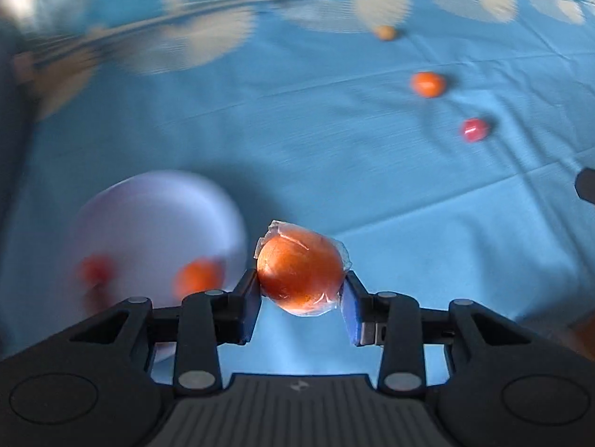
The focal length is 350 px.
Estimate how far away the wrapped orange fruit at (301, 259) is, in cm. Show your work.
Physical size: about 3.4 cm
Edge pixels: (285, 310), (311, 231)
Apparent size = sqrt((311 - 285)^2 + (310 - 231)^2) = 83 px
Distance = focal length * physical size / apparent size = 350 * 3.4 / 83 = 14.3 cm
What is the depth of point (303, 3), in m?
0.567
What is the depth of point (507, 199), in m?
0.353
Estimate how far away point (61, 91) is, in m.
0.494
